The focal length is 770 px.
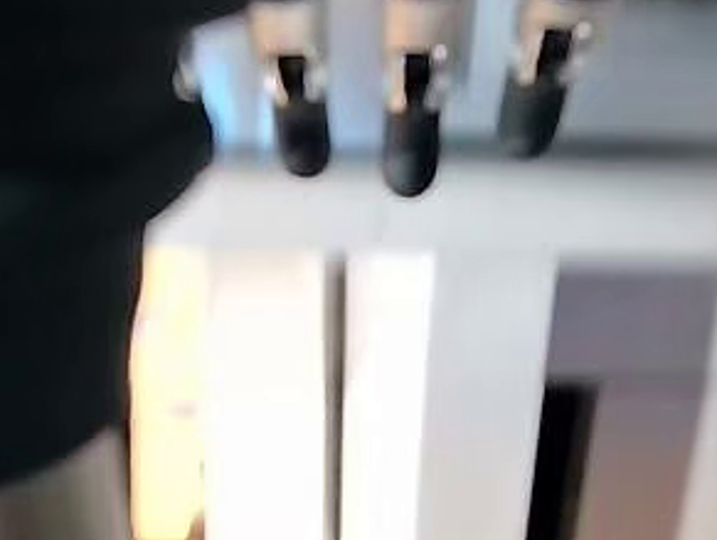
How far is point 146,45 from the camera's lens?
6.2 cm

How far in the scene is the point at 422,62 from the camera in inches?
7.20

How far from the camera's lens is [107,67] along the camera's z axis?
2.36 inches

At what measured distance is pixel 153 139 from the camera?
0.220 feet

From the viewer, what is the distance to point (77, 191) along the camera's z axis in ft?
0.207

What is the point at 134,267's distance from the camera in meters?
0.079

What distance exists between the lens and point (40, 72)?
0.056 metres

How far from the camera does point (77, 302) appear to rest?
7.0cm

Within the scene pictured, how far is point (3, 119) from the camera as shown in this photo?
57mm
